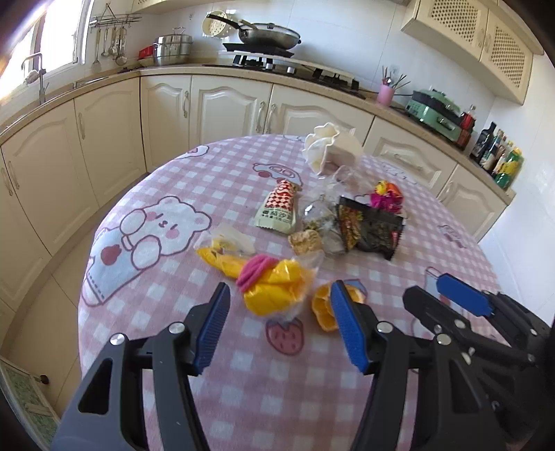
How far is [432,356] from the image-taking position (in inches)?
2.23

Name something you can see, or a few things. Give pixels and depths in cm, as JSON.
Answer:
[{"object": "red-and-white sachet", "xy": [280, 209], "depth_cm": 20.5}, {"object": "yellow plastic wrapper", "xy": [273, 288], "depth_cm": 12.6}, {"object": "round counter", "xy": [451, 263], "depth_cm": 22.4}]

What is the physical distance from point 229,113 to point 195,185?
0.776 meters

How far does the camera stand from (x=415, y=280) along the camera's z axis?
0.625ft

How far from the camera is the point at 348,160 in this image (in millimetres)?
279

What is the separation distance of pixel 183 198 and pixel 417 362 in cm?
22.9

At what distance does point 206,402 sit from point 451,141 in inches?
45.91

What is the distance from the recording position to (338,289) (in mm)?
112

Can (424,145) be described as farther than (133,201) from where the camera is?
Yes

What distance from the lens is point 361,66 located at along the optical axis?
912mm

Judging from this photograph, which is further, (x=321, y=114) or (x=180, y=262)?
(x=321, y=114)

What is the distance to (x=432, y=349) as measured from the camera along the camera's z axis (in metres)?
0.060

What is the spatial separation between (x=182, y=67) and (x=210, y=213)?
985 mm

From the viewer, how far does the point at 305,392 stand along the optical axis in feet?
0.347

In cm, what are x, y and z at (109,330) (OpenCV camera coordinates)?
(-11.7, 6.7, 10.0)

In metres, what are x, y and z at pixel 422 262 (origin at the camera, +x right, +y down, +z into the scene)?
(0.171, 0.036, 0.212)

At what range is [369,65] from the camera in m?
0.890
